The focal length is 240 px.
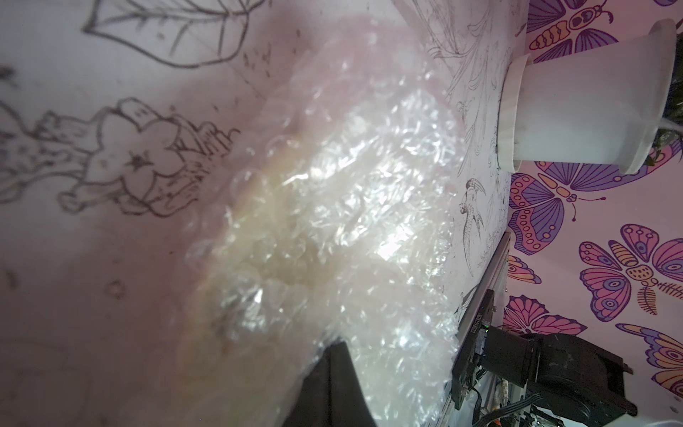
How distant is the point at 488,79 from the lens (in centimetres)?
26.6

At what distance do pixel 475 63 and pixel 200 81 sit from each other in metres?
0.26

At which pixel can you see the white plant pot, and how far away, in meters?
[577, 111], 0.286 meters

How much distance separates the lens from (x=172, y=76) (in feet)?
0.20

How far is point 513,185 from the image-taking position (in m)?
0.51

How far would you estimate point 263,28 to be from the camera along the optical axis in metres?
0.08

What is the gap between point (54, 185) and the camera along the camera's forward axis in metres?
0.05

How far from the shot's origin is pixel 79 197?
52 mm

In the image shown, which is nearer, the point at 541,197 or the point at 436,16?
the point at 436,16

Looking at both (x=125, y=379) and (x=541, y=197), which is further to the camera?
(x=541, y=197)

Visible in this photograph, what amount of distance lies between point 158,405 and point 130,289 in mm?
34

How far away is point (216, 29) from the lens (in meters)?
0.07

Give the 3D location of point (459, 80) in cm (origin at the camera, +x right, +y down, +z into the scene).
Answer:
(10.9, -10.4, 20.5)

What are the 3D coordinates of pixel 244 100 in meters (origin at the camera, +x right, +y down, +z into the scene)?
(-0.027, -0.032, 0.075)

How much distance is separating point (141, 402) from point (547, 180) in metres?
0.64

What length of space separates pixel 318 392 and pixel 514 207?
24.17 inches

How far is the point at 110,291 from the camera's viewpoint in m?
0.06

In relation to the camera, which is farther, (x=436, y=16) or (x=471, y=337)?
(x=471, y=337)
